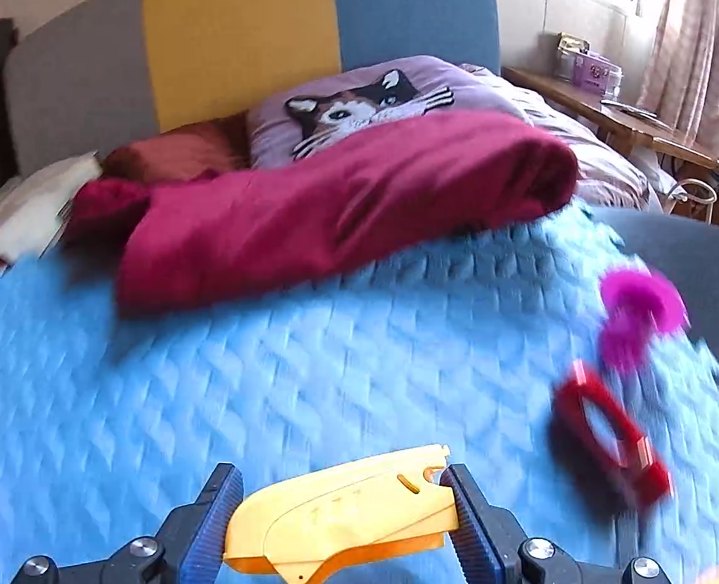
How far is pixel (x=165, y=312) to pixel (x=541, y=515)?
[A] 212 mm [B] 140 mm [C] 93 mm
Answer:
[A] 212 mm
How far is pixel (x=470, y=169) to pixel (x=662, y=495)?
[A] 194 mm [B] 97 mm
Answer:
[A] 194 mm
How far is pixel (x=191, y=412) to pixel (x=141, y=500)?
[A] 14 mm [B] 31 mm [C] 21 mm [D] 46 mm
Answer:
[D] 46 mm
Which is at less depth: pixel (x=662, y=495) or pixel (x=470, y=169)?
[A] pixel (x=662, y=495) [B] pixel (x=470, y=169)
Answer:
[A] pixel (x=662, y=495)
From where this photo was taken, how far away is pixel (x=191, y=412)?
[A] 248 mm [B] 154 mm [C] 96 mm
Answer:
[B] 154 mm
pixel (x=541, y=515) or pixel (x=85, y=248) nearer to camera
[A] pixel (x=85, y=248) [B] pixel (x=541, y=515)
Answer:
[B] pixel (x=541, y=515)
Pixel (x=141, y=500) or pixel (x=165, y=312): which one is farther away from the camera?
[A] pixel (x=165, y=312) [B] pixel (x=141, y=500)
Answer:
[A] pixel (x=165, y=312)
